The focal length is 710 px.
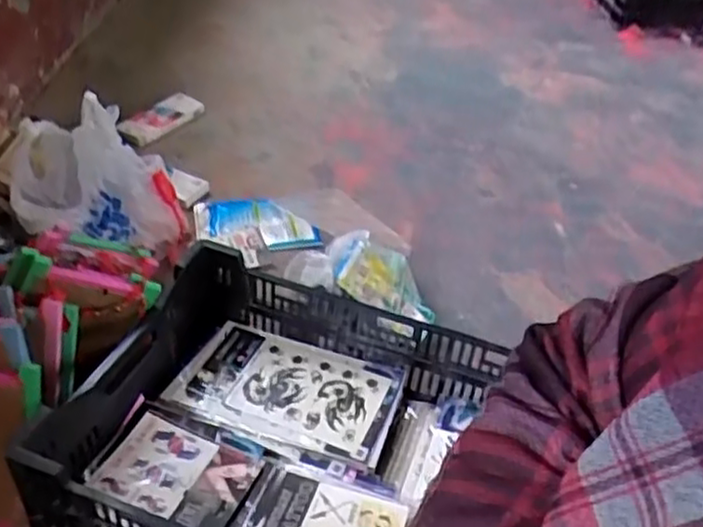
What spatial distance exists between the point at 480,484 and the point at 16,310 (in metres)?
0.692

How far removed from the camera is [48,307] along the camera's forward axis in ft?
2.792

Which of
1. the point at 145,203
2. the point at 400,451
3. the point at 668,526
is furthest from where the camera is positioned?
the point at 145,203

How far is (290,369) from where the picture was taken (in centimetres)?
100.0

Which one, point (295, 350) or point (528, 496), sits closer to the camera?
point (528, 496)

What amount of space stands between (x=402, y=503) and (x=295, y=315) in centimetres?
31.4

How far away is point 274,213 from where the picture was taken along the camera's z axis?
1.415 m

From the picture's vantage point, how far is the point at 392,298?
111.0 cm

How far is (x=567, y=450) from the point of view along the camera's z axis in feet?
1.034

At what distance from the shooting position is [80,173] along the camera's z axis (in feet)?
3.742

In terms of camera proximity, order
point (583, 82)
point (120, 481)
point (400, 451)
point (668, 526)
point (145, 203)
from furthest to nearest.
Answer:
point (583, 82) > point (145, 203) > point (400, 451) > point (120, 481) > point (668, 526)

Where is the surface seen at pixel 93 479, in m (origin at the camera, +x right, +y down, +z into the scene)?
(-0.307, 0.256, 0.840)

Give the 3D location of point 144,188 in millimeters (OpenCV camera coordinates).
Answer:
(-371, -134, 1275)

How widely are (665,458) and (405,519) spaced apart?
0.629 m

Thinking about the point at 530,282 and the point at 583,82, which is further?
the point at 583,82

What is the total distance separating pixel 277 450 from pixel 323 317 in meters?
0.211

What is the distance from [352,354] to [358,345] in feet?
0.055

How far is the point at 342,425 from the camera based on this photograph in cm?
92.5

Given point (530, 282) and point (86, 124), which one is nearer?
point (86, 124)

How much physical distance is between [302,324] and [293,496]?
0.268 meters

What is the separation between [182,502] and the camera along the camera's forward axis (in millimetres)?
830

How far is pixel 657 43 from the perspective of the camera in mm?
2138

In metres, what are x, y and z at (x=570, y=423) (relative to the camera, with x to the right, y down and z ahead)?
(0.099, 0.072, 0.322)
